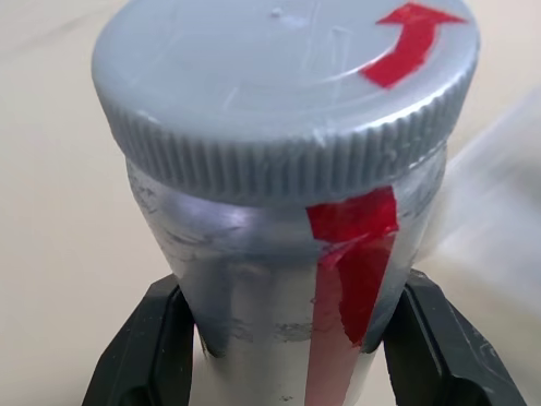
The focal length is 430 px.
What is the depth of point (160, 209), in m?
0.063
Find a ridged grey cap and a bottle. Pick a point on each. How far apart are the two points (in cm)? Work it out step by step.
Ridged grey cap: at (256, 103), depth ≈ 4.9 cm
Bottle: at (280, 128), depth ≈ 4.7 cm
Difference across the image ≈ 0.4 cm
Depth difference = 4.9 − 4.7 = 0.2 cm
Total distance = √(difference across the image² + depth difference²) = √(0.4² + 0.2²) = 0.4 cm
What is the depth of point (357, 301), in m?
0.074
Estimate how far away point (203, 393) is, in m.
0.176
